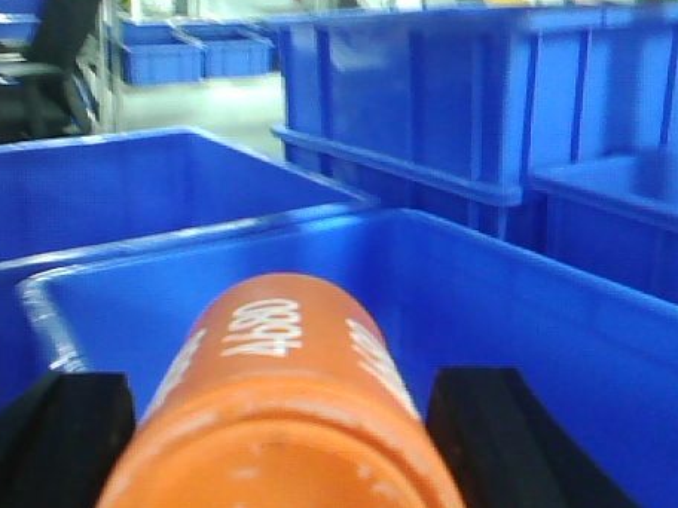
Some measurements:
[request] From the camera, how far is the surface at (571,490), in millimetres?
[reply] 88 millimeters
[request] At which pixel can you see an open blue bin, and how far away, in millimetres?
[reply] (599,360), 481 millimeters
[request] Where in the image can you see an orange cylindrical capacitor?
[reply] (278,404)
